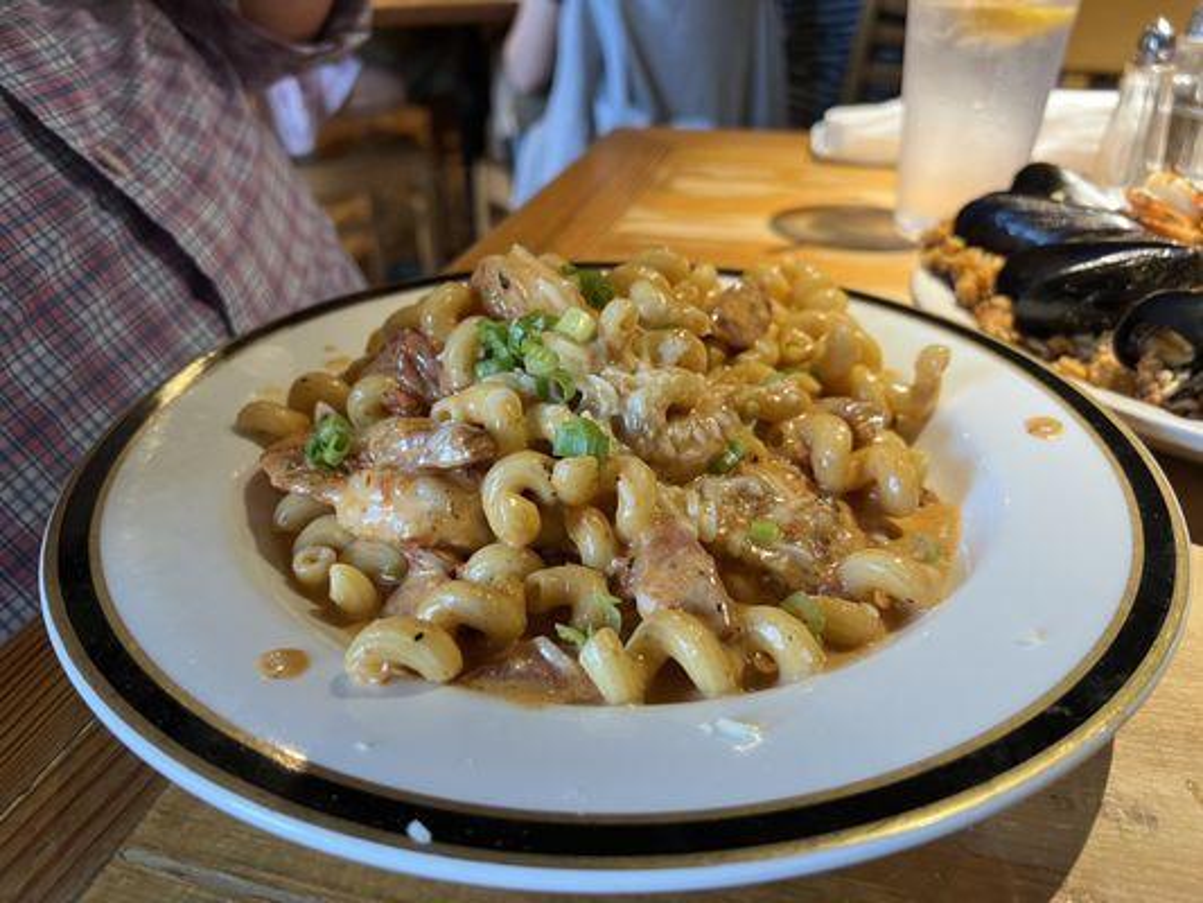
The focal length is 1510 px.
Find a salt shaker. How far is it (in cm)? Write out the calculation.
Pixel: (1140, 111)
Edge pixels: (1120, 186), (1165, 21)
Span in pixels = √((1165 - 1120)² + (186 - 21)²) = 171 px
True span ≈ 7.8 cm
Depth = focal length × true span / span in pixels = 1510 × 7.8 / 171 = 68.9 cm
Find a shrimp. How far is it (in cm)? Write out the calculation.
Pixel: (411, 509)
Edge pixels: (337, 497), (486, 522)
Span in pixels = √((486 - 337)² + (522 - 497)²) = 151 px
True span ≈ 4.2 cm
Depth = focal length × true span / span in pixels = 1510 × 4.2 / 151 = 42.0 cm
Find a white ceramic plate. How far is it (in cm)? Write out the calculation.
Pixel: (621, 773)
Edge pixels: (62, 655), (1172, 646)
Span in pixels = √((1172 - 62)² + (655 - 646)²) = 1110 px
True span ≈ 25.5 cm
Depth = focal length × true span / span in pixels = 1510 × 25.5 / 1110 = 34.7 cm
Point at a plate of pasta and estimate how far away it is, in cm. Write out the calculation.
Pixel: (612, 572)
Edge pixels: (44, 581), (1181, 572)
Span in pixels = √((1181 - 44)² + (581 - 572)²) = 1137 px
True span ≈ 30.4 cm
Depth = focal length × true span / span in pixels = 1510 × 30.4 / 1137 = 40.4 cm
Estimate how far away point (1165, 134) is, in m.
0.689
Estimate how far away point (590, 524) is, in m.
0.413
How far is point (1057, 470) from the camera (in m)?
0.438
